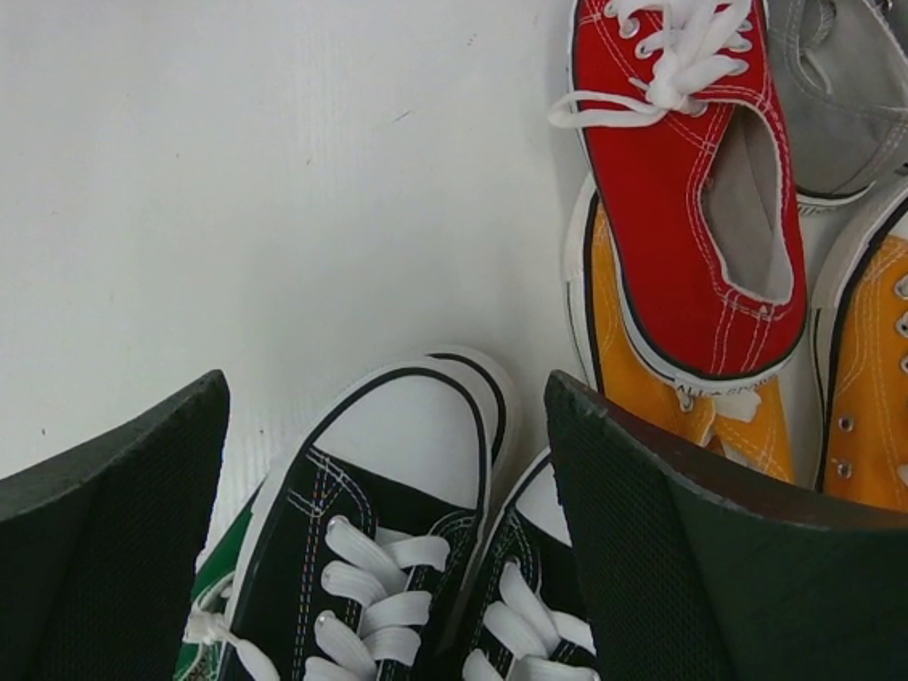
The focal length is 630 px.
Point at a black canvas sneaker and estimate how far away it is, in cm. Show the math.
Pixel: (359, 529)
Edge pixels: (257, 494), (475, 559)
Span in pixels = sqrt((475 - 257)^2 + (559 - 494)^2) = 227 px
Physical span: about 9.1 cm
Distance from the camera = focal length * physical span / span in pixels = 630 * 9.1 / 227 = 25.3 cm
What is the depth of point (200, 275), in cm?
37.2
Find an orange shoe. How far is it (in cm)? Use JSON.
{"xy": [744, 431], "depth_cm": 24.5}
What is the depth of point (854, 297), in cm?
28.3
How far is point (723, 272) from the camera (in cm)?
20.1
